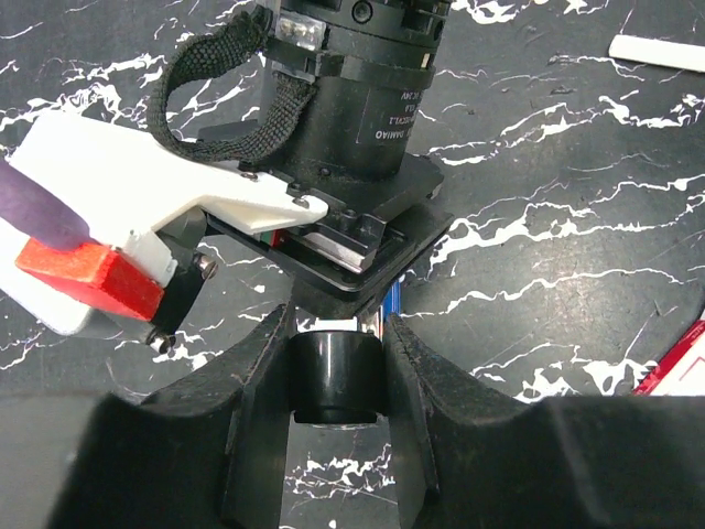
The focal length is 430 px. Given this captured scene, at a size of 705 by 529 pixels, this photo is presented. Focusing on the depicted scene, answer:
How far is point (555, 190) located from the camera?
0.878 feet

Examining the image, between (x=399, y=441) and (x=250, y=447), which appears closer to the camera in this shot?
(x=250, y=447)

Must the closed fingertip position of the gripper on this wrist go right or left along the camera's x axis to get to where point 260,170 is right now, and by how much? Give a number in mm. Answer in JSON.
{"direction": "left", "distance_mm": 26}

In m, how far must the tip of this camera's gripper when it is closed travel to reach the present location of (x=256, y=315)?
0.154

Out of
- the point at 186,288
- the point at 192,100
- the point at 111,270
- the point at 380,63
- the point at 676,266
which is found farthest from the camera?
the point at 192,100

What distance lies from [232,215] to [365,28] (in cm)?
6.5

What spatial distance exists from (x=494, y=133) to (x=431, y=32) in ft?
0.533

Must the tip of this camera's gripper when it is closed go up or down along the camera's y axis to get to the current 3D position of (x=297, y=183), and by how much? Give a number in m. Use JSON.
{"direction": "up", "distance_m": 0.046}

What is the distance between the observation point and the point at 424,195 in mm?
178

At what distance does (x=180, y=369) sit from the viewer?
296 mm

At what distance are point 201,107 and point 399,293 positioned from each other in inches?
7.99

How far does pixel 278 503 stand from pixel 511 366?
0.188 m

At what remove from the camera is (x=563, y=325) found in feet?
0.843

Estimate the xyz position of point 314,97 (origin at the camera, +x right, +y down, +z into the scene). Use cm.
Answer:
(-0.9, -5.2, 13.3)

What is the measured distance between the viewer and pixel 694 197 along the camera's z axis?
0.253 metres

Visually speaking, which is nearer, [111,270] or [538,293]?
[111,270]

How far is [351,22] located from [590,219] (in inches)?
8.21

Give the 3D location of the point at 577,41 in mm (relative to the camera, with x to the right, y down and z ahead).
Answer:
(151, -147, 277)

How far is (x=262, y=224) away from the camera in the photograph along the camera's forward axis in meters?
0.121

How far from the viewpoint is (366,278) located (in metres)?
0.135

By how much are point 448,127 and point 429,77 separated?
0.148 m

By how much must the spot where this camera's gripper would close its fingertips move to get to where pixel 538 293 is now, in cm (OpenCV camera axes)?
(12.0, -0.3, 11.2)

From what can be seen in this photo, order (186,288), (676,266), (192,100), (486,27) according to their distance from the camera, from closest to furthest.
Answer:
(186,288)
(676,266)
(486,27)
(192,100)

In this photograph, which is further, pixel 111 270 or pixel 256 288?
pixel 256 288

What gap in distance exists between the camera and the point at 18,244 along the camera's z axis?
0.304ft

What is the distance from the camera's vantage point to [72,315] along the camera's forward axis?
0.301 feet

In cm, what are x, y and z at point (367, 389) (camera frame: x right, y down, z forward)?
(0.6, 3.4, 11.9)
